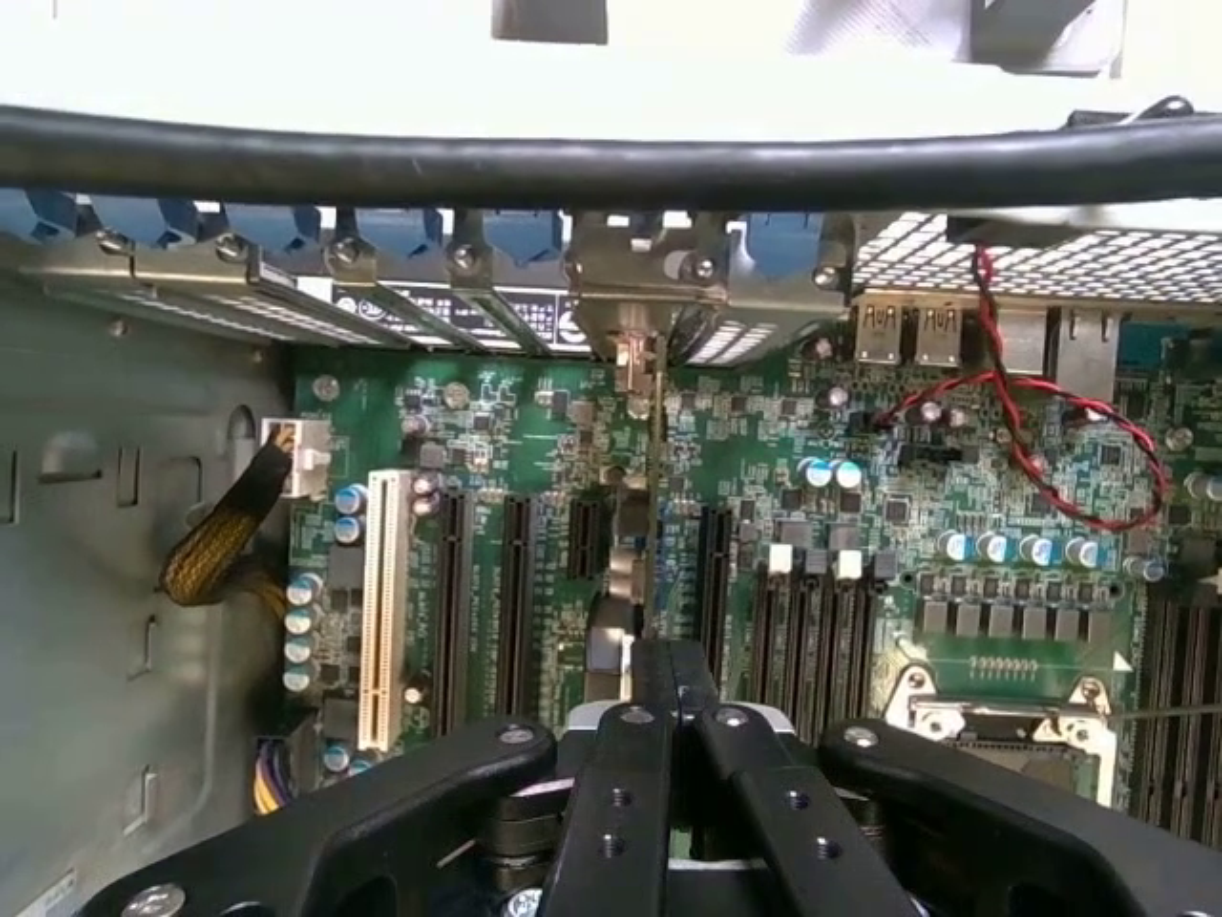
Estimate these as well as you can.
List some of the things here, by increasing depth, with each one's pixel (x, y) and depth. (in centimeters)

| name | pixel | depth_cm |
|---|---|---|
| blue plastic clip | [779, 245] | 11.4 |
| blue plastic clip | [266, 226] | 11.7 |
| blue plastic clip | [147, 222] | 11.7 |
| blue plastic clip | [407, 234] | 11.7 |
| blue plastic clip | [527, 237] | 11.7 |
| green motherboard | [820, 554] | 22.1 |

